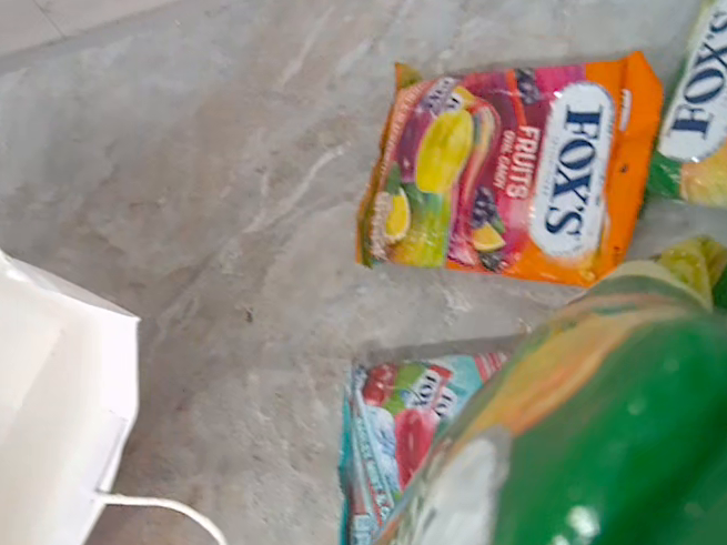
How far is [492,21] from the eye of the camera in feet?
1.748

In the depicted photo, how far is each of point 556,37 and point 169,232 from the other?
0.294m

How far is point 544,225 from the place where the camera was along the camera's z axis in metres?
0.426

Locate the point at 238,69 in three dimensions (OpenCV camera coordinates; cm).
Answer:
(-10.1, -14.4, 59.3)

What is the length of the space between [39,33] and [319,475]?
0.506m

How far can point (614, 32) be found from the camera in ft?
1.634

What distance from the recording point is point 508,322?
1.429 feet

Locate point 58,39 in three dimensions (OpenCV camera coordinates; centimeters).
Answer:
(-29.2, -20.2, 70.9)

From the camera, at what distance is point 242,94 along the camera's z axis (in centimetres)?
58.0

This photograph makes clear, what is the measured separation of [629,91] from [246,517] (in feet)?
1.042

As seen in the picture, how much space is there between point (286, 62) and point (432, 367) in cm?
28.0

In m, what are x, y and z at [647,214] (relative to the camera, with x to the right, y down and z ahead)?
(0.159, -0.027, 0.439)

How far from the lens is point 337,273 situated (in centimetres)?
48.5

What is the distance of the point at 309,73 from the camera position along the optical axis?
0.567 m

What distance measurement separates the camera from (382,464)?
38.4 centimetres

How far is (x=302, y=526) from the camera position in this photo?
1.374 feet
